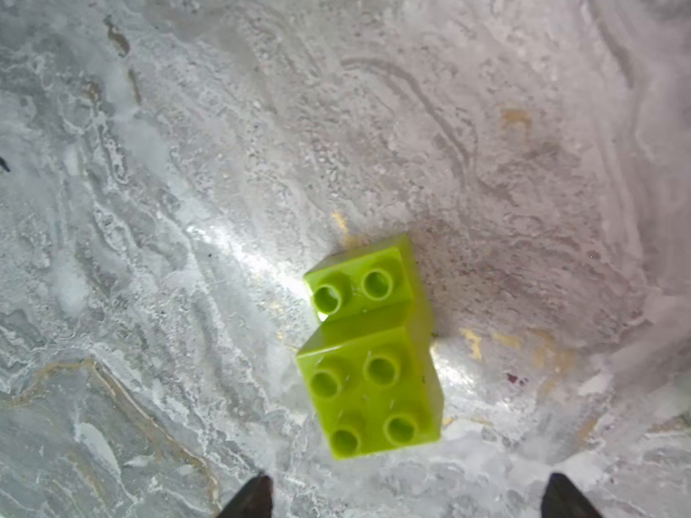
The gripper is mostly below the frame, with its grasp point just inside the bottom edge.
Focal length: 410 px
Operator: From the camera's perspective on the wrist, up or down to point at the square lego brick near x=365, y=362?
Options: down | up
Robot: up
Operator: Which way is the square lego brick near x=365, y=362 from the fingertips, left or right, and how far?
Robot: left: 0.010 m
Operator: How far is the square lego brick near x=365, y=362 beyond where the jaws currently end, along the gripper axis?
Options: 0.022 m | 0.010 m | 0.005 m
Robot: 0.022 m
